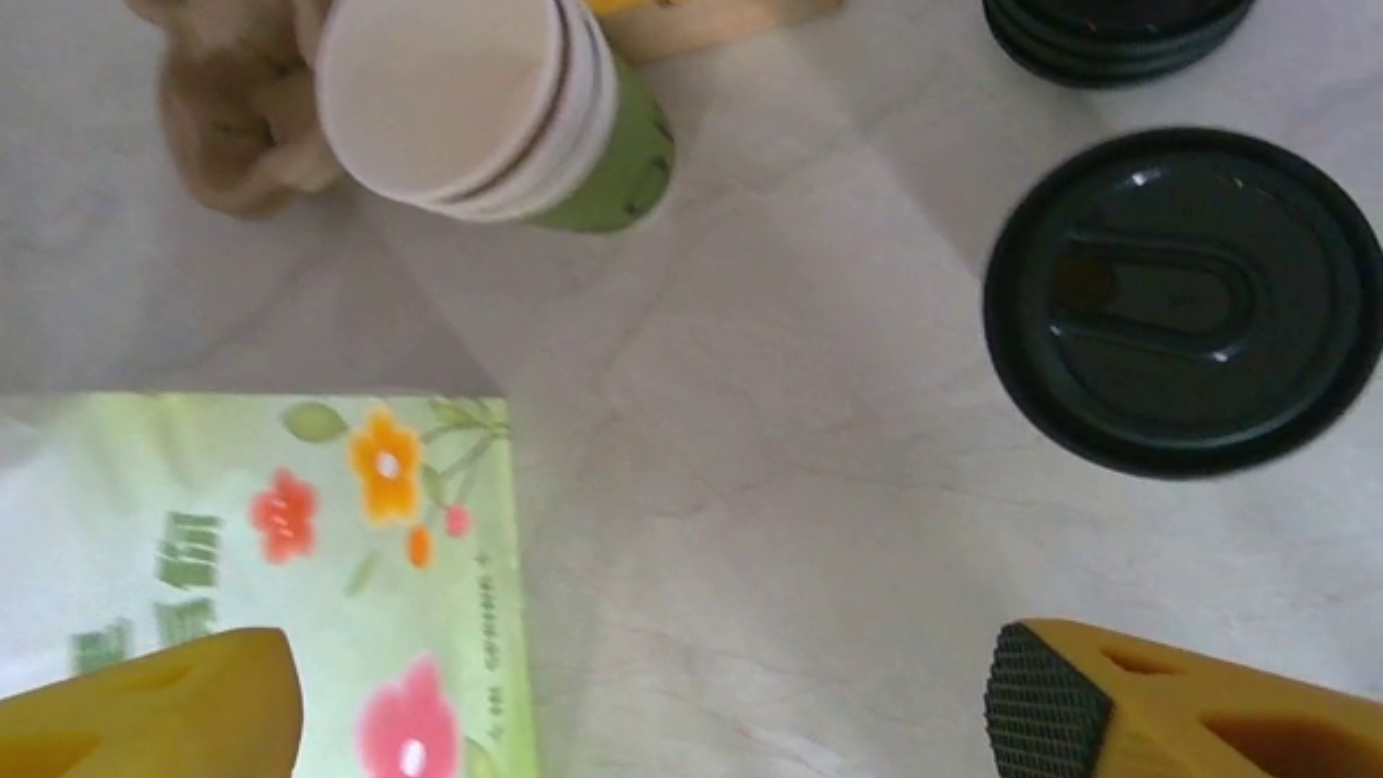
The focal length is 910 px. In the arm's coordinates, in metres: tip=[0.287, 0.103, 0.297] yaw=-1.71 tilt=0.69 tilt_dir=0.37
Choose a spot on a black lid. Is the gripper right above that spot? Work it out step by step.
Black lid: pixel (1180, 297)
Going straight down, the gripper lands at: (919, 510)
Gap right in the picture ≈ 0.075 m
Gap up in the picture ≈ 0.059 m
Picture right, in the arm's axes = (cos(yaw), sin(yaw)) = (cos(-1.71), sin(-1.71)) = (-0.139, -0.990)
Picture up, in the arm's axes = (-sin(yaw), cos(yaw)) = (0.990, -0.139)
Move = gap right × picture right + gap up × picture up = 0.075 × (-0.139, -0.990) + 0.059 × (0.990, -0.139) = (0.048, -0.082) m
Goal = tip + move = (0.287, 0.103) + (0.048, -0.082) = (0.335, 0.021) m
Distance to move = √(0.048² + (-0.082)²) = 0.095 m
Lined up (within 0.02 m)? 0.095 ≥ 0.02, so no
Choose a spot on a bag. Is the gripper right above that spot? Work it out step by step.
Bag: pixel (367, 584)
Going straight down, the gripper lands at: (919, 510)
Gap right in the picture ≈ -0.173 m
Gap up in the picture ≈ -0.021 m
Picture right, in the arm's axes = (cos(yaw), sin(yaw)) = (cos(-1.71), sin(-1.71)) = (-0.139, -0.990)
Picture up, in the arm's axes = (-sin(yaw), cos(yaw)) = (0.990, -0.139)
Move = gap right × picture right + gap up × picture up = -0.173 × (-0.139, -0.990) + (-0.021) × (0.990, -0.139) = (0.003, 0.174) m
Goal = tip + move = (0.287, 0.103) + (0.003, 0.174) = (0.290, 0.277) m
Distance to move = √(0.003² + 0.174²) = 0.174 m
Lined up (within 0.02 m)? 0.174 ≥ 0.02, so no
